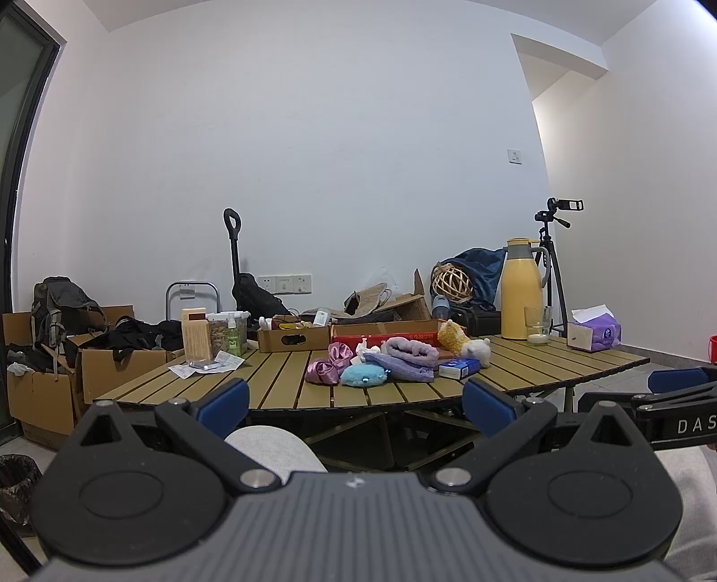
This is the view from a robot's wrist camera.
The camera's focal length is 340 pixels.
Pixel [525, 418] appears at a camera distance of eight centimetres.
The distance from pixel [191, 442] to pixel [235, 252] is one hundred thirty-three centimetres.
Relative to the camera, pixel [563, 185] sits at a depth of two hundred fifty-six centimetres.
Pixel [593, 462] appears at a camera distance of five centimetres.
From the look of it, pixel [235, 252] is one hundred thirty centimetres from the camera.
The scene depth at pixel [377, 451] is sixty-four centimetres.
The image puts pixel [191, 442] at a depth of seven centimetres.
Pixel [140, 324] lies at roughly one hundred eleven centimetres from the camera.
